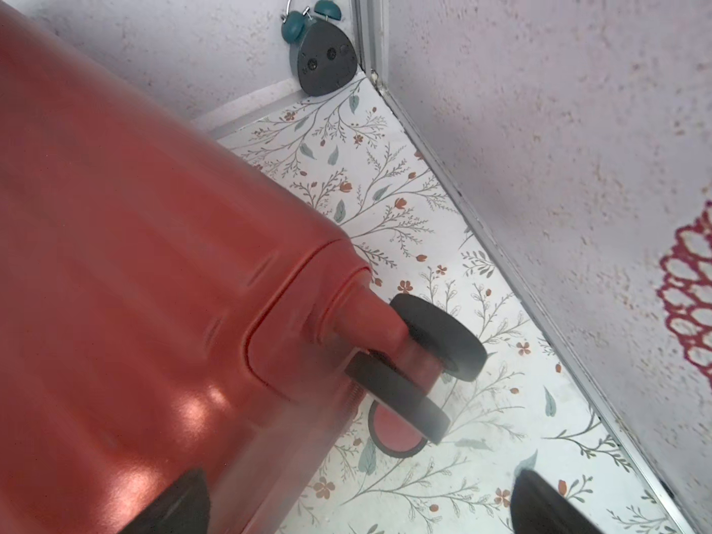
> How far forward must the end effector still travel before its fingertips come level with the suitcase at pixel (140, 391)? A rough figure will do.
2 in
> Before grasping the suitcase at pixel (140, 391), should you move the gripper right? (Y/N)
N
